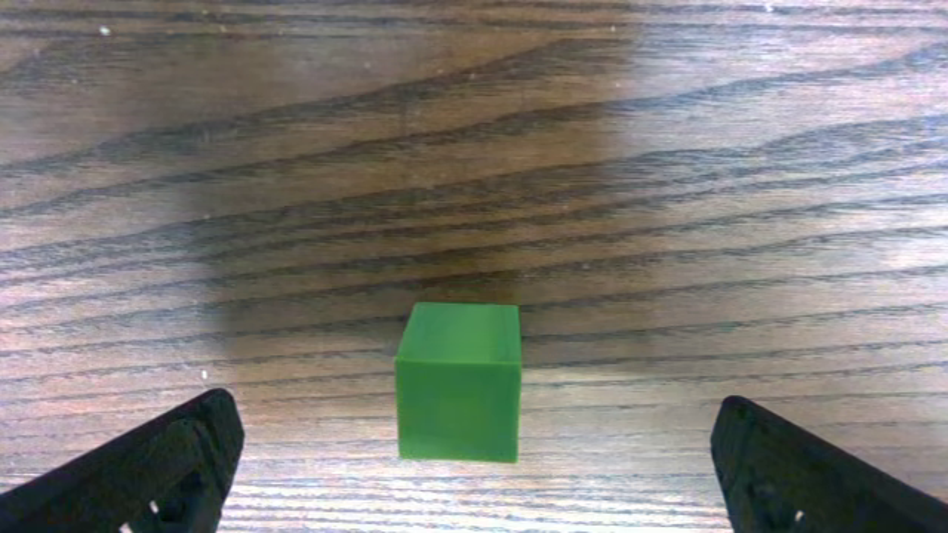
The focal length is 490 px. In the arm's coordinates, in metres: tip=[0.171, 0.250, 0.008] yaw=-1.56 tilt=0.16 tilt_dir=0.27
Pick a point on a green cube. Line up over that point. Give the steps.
Green cube: at (461, 376)
Going straight down, the gripper lands at: (473, 420)
Offset right in the picture ~ -0.003 m
Offset up in the picture ~ 0.010 m
Picture right, in the arm's axes = (cos(yaw), sin(yaw)) = (cos(-1.56), sin(-1.56)) = (0.011, -1.000)
Picture up, in the arm's axes = (-sin(yaw), cos(yaw)) = (1.000, 0.011)
Move = offset right * picture right + offset up * picture up = -0.003 * (0.011, -1.000) + 0.010 * (1.000, 0.011) = (0.010, 0.003) m
Target = tip + move = (0.171, 0.250) + (0.010, 0.003) = (0.181, 0.253) m
Distance to move = sqrt(0.010**2 + 0.003**2) = 0.010 m
Lined up already (within 0.02 m)? 0.010 < 0.02, so yes
